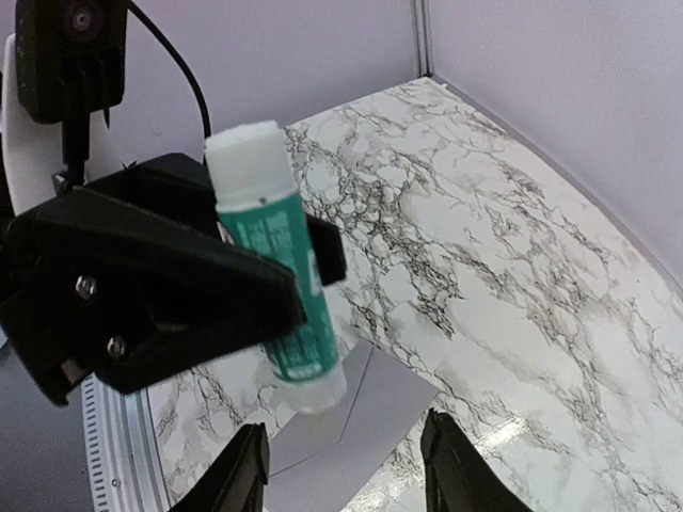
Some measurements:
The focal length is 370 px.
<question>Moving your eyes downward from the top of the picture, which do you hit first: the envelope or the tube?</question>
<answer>the tube</answer>
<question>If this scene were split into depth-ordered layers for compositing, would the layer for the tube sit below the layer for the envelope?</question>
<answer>no</answer>
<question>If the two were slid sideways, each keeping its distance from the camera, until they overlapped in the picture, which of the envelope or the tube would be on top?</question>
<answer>the tube</answer>
